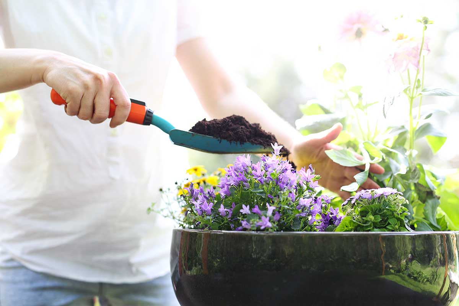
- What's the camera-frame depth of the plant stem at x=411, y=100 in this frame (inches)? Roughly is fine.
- The picture puts the plant stem at x=411, y=100 at a depth of 35 inches.
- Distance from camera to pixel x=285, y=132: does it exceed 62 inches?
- No.
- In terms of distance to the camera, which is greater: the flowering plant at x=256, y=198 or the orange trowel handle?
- Of the flowering plant at x=256, y=198 and the orange trowel handle, the one farther from the camera is the orange trowel handle.
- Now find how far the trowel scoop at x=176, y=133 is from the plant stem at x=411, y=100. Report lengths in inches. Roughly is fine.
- Going straight from the plant stem at x=411, y=100 to the trowel scoop at x=176, y=133 covers 13 inches.
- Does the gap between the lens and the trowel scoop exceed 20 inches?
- Yes.
